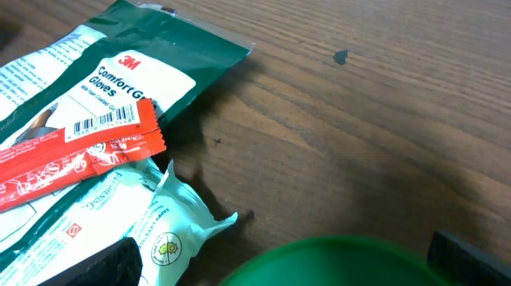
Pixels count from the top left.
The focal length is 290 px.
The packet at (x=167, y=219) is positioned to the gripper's left.
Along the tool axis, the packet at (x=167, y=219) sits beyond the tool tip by 1.0 in.
